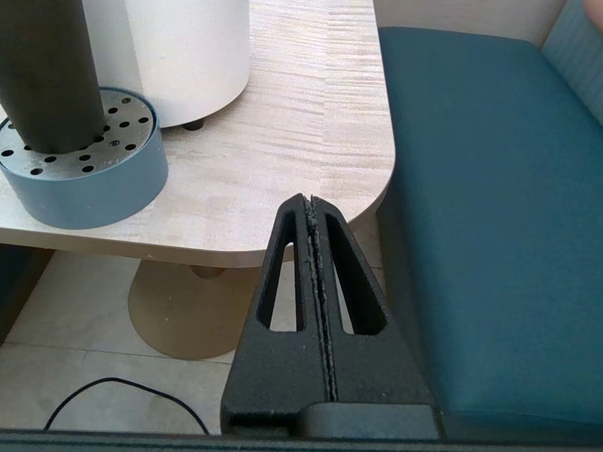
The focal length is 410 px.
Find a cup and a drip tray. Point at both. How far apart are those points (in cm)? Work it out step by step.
Cup: pixel (29, 69), depth: about 23.9 cm
Drip tray: pixel (86, 182), depth: about 27.6 cm
Offset across the image: about 6.6 cm
Depth offset = 27.6 - 23.9 = 3.7 cm
Distance = sqrt(offset across the image^2 + depth offset^2) = sqrt(6.6^2 + 3.7^2) = 7.6 cm
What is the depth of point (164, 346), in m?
1.004
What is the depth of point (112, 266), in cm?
116.4
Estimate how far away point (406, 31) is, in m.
1.249
